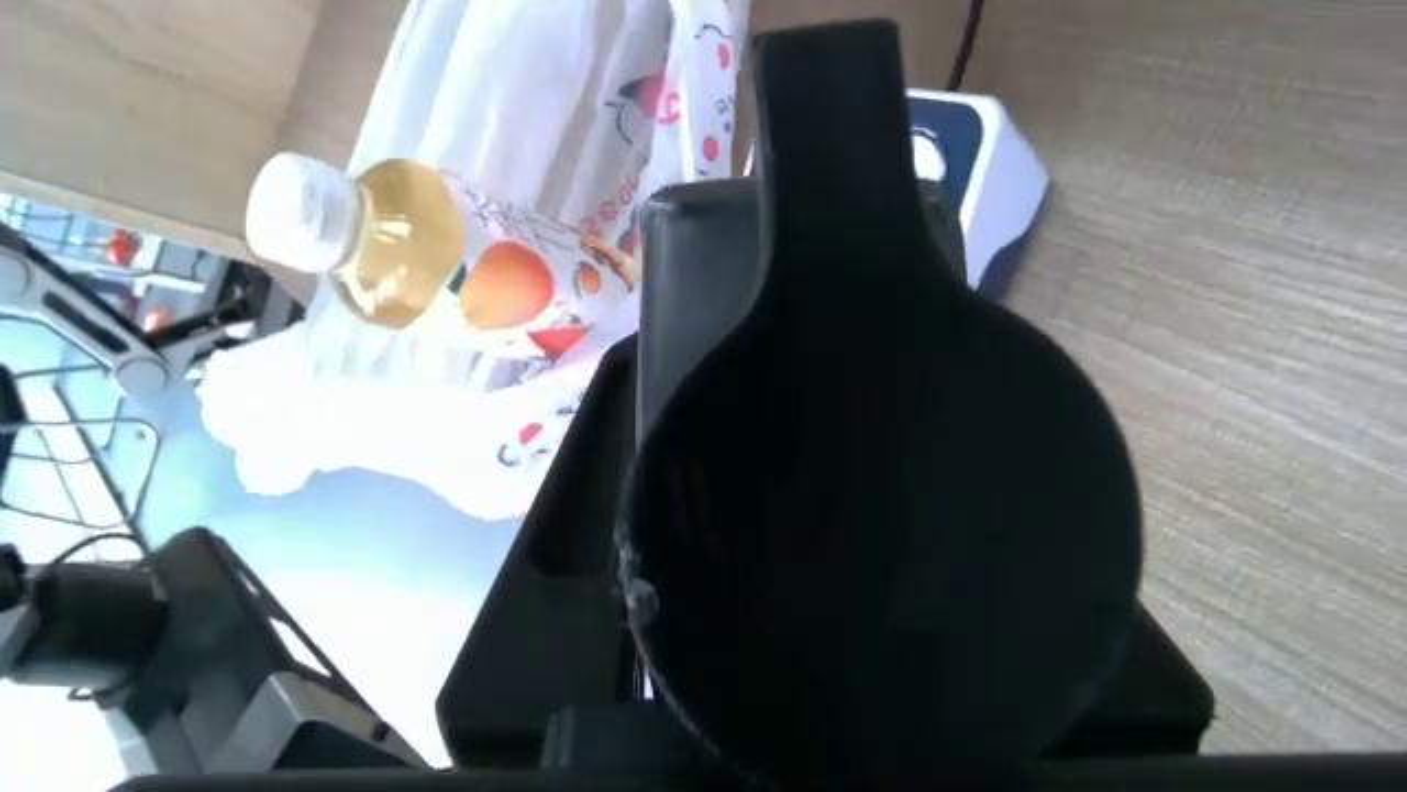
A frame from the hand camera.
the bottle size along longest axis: 13.7 cm
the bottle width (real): 6.4 cm
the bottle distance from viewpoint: 28.2 cm
